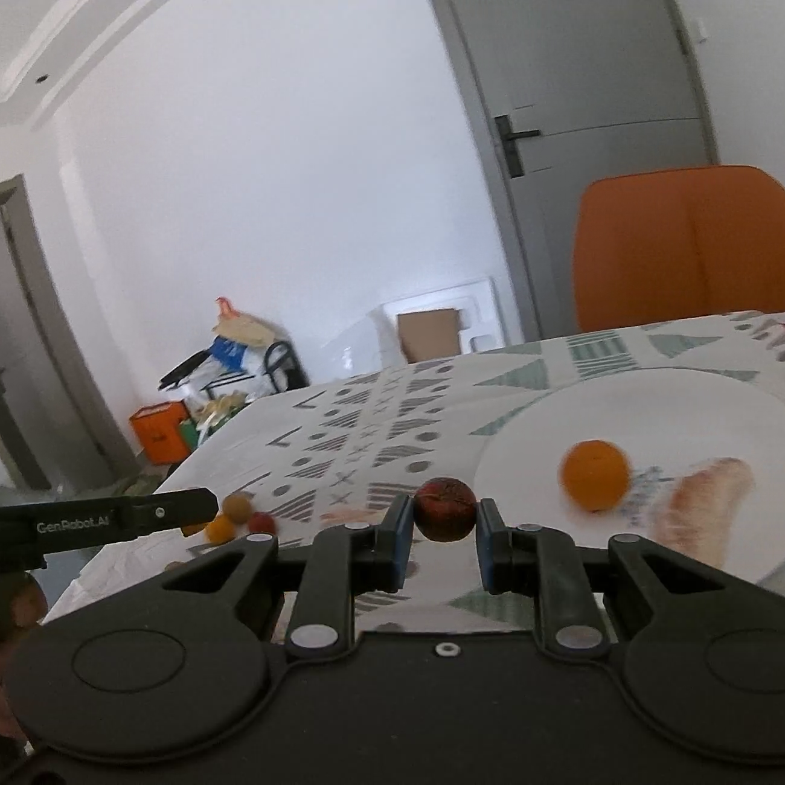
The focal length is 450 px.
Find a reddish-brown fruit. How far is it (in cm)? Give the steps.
Position in the image: (446, 502)
Edges: (445, 477), (445, 541)
Apparent size = 541 − 477 = 64 px
True size ≈ 1.9 cm
Depth = focal length × true size ÷ apparent size = 450 × 1.9 ÷ 64 = 13.4 cm
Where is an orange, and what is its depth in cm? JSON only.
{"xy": [593, 473], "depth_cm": 24.4}
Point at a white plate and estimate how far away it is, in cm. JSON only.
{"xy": [674, 421], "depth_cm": 28.5}
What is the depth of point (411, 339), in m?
1.800
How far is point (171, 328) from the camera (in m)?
2.051
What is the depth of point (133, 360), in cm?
220.9
